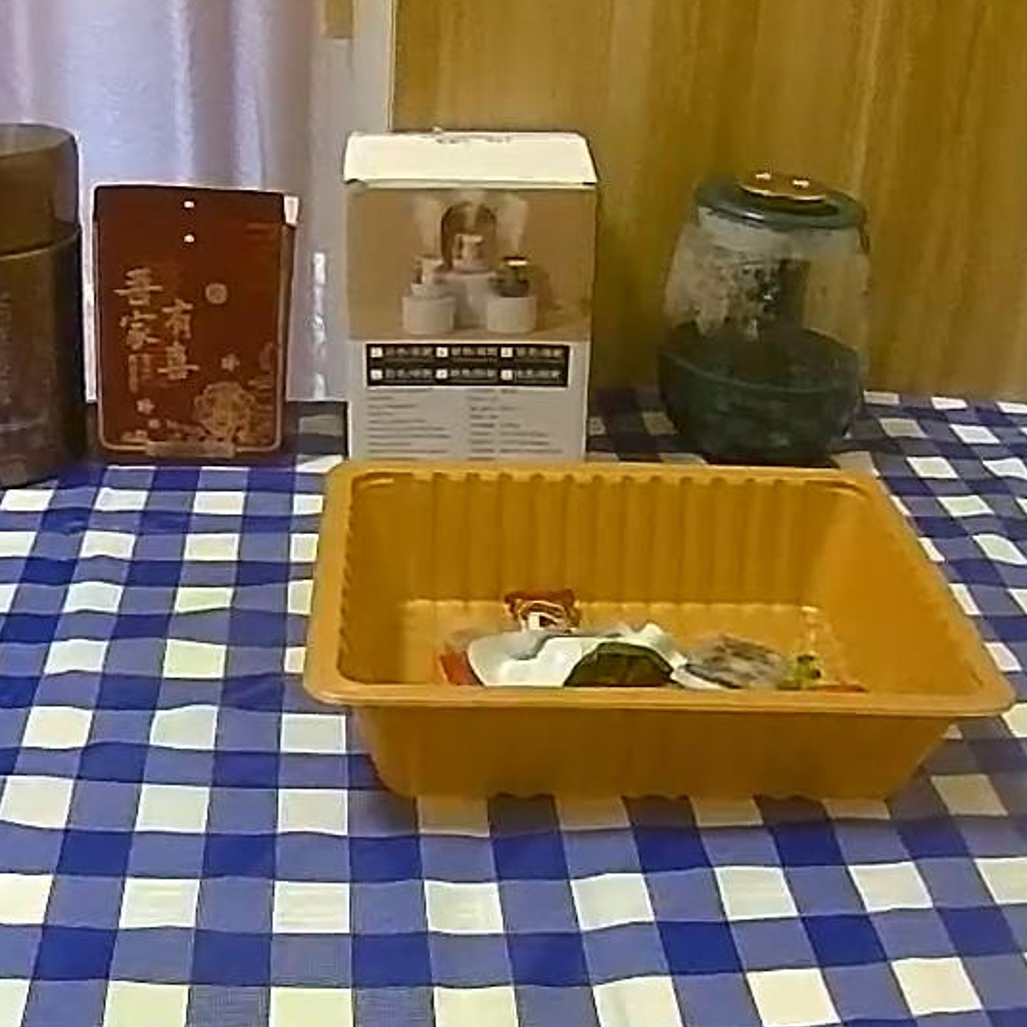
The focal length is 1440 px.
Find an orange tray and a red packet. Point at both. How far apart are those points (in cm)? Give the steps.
Orange tray: pixel (649, 740), depth: about 55.0 cm
Red packet: pixel (194, 321), depth: about 77.2 cm
Gap in the image plane: about 31.9 cm
Depth gap = 77.2 - 55.0 = 22.2 cm
Total distance = sqrt(gap in the image plane^2 + depth gap^2) = sqrt(31.9^2 + 22.2^2) = 38.9 cm
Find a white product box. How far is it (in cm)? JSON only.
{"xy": [475, 294], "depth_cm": 74.3}
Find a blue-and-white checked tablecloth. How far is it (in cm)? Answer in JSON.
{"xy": [413, 931], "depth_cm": 51.1}
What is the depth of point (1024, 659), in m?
0.684
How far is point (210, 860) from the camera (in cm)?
53.7
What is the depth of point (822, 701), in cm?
52.8
